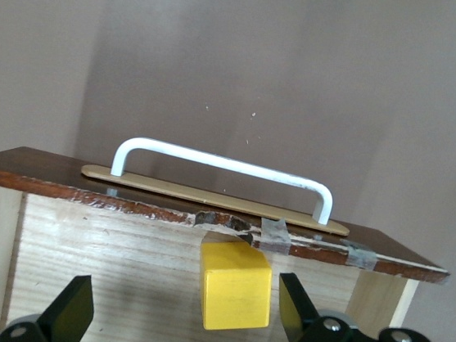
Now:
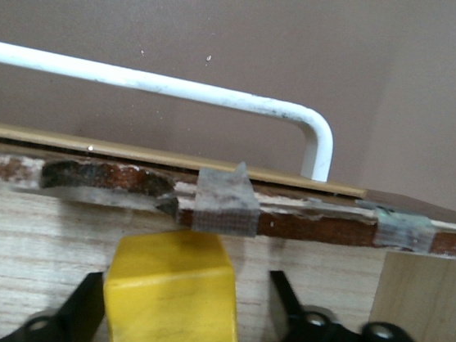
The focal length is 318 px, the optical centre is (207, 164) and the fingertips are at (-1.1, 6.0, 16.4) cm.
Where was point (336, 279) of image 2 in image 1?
[328, 279]
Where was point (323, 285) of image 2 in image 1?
[320, 282]
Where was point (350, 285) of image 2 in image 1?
[337, 283]
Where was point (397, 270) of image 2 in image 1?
[367, 277]
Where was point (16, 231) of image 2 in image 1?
[141, 234]
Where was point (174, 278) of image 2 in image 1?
[240, 271]
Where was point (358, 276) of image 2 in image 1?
[342, 278]
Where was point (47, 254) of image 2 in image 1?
[156, 249]
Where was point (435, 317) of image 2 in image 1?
[382, 306]
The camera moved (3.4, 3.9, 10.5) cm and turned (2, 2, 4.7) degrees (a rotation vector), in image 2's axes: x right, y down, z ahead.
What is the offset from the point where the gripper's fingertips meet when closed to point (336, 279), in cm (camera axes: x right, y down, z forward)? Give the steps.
In image 1: (328, 279)
Lens distortion: small
Without the rotation = (328, 279) rotated by (-2, -2, -4.7) degrees = (326, 280)
Parallax in x = 326 − 336 = -10 px
Pixels from centre = 326 − 207 = 119 px
Depth = (focal length × move right − pixels from centre × move ahead) / parallax = (318 × 3.4 − 119 × 10.5) / (-10) = (1081.2 − 1249.5) / (-10) = -168.3 / (-10) = 16.8 cm
Right of the camera = (x − centre x) × depth / focal length = (336 − 207) × 16.8 / 318 = 6.8 cm
Down from the camera = (y − centre y) × depth / focal length = (279 − 164) × 16.8 / 318 = 6.1 cm
Offset = (right, down, depth) − fingertips = (6.8, 6.1, 16.8) − (-1.1, 6.0, 16.4) = (7.9, 0.1, 0.4) cm
Would the fingertips close on that exact spot? no
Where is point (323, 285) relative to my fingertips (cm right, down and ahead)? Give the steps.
In image 1: (320, 282)
Lens distortion: small
Without the rotation = (320, 282) rotated by (-2, -2, -4.7) degrees = (319, 284)
Parallax in x = 319 − 323 = -4 px, too small to triangulate
Depth by eye ≈ 17.7 cm
Right of the camera = (x − centre x) × depth / focal length = (323 − 207) × 17.7 / 318 = 6.5 cm
Down from the camera = (y − centre y) × depth / focal length = (285 − 164) × 17.7 / 318 = 6.7 cm
Offset = (right, down, depth) − fingertips = (6.5, 6.7, 17.7) − (-1.1, 6.0, 16.4) = (7.6, 0.7, 1.3) cm
Would the fingertips close on that exact spot? no
